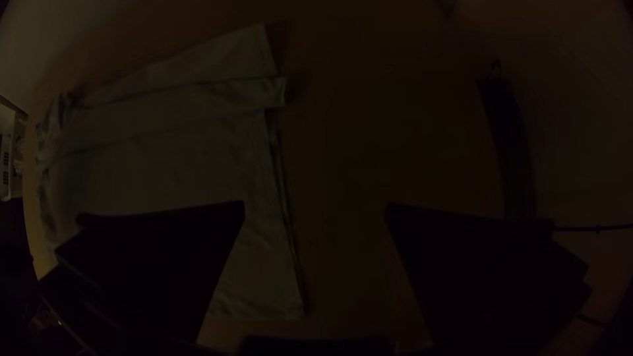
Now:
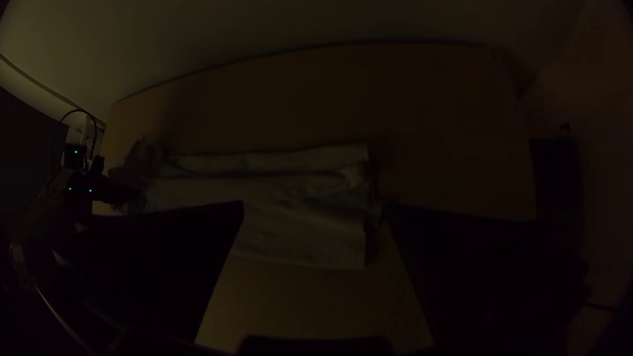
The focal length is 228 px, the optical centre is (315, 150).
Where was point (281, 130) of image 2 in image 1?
[181, 37]
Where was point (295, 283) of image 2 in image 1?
[199, 200]
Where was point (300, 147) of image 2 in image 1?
[198, 46]
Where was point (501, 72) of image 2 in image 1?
out of view
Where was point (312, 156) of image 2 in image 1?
[209, 49]
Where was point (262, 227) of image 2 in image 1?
[158, 137]
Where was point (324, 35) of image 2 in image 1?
out of view
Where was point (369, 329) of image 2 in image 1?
[307, 253]
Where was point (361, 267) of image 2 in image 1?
[274, 159]
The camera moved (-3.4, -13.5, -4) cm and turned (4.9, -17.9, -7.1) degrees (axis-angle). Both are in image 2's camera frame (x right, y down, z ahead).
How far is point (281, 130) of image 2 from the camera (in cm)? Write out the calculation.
Match in image 1: (181, 37)
Lens distortion: too large to triangulate
Estimated depth ≈ 37.8 cm
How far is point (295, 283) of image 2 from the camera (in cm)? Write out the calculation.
Match in image 1: (199, 200)
Lens distortion: too large to triangulate
Estimated depth ≈ 29.9 cm
